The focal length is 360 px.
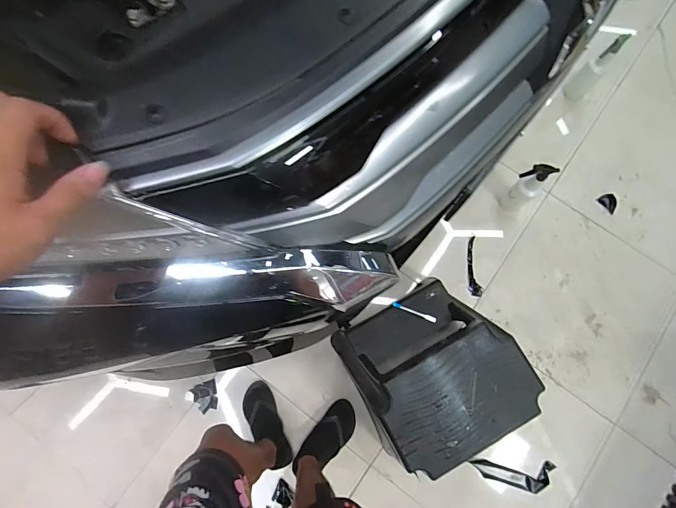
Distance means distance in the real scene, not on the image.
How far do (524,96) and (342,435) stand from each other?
1.131 meters

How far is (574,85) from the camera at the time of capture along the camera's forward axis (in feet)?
4.747

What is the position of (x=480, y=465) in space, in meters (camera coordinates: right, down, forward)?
(0.463, 0.690, 1.183)

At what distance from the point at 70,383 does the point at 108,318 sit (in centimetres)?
73.6

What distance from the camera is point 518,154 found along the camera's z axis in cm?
151.9

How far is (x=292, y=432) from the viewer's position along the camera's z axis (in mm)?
1223

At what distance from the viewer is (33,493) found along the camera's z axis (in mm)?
1245

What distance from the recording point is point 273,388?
1.238 m

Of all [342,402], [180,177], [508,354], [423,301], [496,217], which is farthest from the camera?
[496,217]

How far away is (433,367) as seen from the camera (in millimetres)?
904

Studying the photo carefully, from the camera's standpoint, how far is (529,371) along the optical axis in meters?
0.890

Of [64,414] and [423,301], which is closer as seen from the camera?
[423,301]

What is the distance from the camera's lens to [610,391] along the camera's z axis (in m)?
1.260

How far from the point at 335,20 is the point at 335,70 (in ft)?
0.171

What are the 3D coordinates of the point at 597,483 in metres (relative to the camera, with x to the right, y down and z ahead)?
(0.869, 0.769, 1.217)

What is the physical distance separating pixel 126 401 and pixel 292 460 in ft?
1.997

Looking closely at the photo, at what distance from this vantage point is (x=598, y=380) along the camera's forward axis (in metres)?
1.271

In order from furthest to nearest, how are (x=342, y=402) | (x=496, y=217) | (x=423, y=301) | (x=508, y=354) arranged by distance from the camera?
(x=496, y=217) > (x=342, y=402) > (x=423, y=301) > (x=508, y=354)

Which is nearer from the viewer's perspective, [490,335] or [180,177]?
[180,177]

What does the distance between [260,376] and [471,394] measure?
68.7 cm

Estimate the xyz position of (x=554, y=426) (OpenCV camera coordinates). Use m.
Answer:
(0.767, 0.613, 1.288)

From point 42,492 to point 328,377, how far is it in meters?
1.046

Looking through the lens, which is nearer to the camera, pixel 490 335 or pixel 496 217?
pixel 490 335
